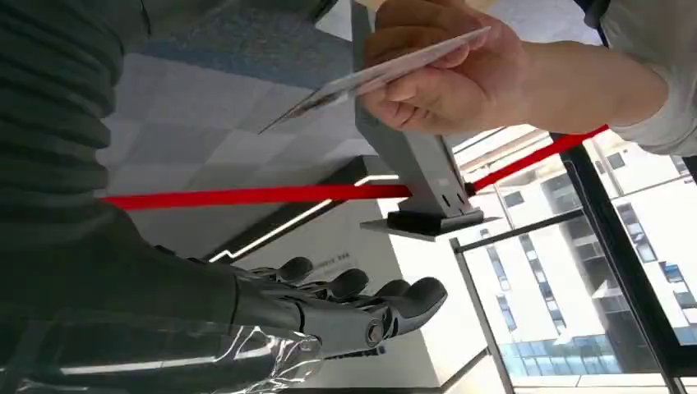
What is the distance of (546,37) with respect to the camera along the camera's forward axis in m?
2.360

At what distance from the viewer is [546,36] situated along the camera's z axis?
2344 mm

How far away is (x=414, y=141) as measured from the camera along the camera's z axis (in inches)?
51.70

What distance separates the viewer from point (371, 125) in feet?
4.518

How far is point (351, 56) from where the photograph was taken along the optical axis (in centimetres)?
185.4
